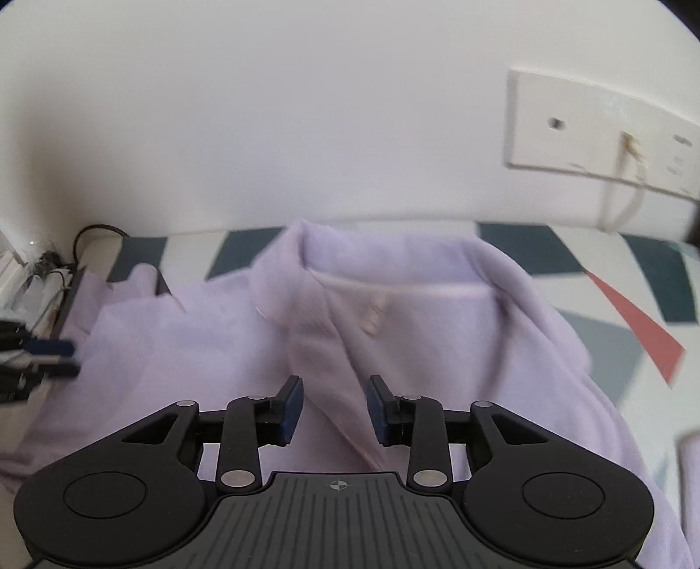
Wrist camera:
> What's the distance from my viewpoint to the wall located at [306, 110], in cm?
25.6 cm
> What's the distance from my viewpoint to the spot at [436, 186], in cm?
29.4 cm
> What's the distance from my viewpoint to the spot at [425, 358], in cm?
22.6 cm
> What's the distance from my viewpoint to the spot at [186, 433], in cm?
7.0 cm
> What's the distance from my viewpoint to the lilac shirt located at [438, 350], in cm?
22.9 cm
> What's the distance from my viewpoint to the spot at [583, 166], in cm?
22.8 cm
